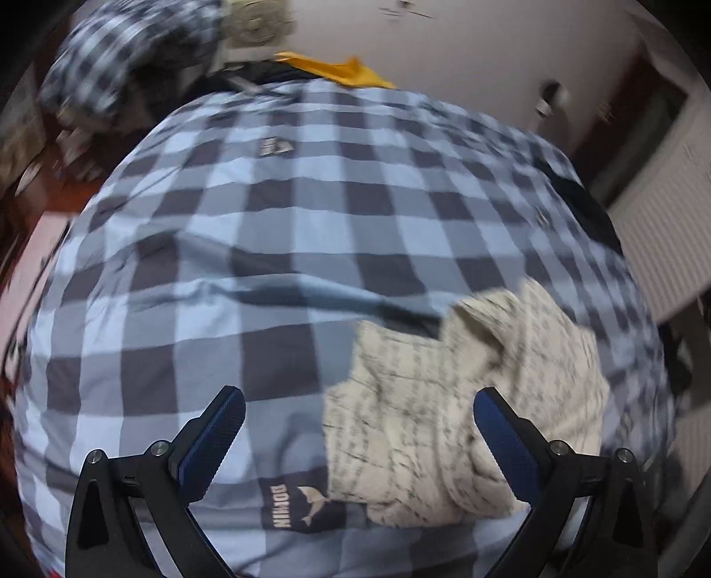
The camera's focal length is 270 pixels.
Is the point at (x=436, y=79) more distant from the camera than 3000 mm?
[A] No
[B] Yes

A

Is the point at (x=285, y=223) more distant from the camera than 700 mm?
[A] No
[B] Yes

A

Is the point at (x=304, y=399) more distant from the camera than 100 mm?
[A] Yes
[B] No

A

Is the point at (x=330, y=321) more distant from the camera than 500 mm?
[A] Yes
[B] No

B

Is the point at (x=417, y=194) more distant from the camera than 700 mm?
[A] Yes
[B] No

B

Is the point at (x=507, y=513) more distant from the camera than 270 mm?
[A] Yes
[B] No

B

